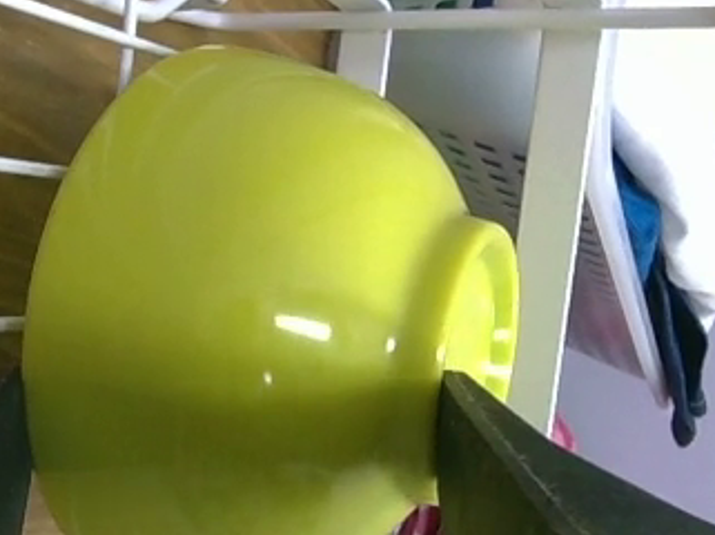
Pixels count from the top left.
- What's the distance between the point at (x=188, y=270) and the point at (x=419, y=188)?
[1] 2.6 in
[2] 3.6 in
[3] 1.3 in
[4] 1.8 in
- 4
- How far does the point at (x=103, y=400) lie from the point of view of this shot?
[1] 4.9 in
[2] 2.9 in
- 1
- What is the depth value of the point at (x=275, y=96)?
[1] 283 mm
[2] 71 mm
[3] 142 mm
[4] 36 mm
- 3
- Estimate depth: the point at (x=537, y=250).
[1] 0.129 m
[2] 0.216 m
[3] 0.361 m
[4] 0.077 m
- 2
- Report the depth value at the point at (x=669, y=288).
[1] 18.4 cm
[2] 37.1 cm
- 2
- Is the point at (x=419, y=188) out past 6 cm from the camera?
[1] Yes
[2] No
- 1
